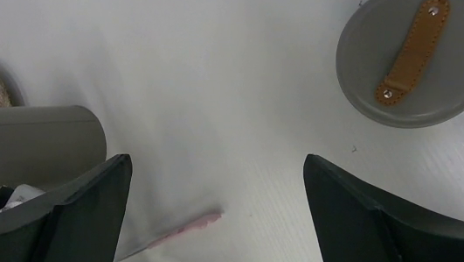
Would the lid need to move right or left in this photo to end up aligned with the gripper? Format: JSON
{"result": "left"}

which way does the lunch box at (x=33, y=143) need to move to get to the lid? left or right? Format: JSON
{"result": "right"}

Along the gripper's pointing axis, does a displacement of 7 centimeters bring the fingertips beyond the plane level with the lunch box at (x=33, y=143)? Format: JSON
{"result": false}

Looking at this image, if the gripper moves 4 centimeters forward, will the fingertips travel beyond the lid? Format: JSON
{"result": false}

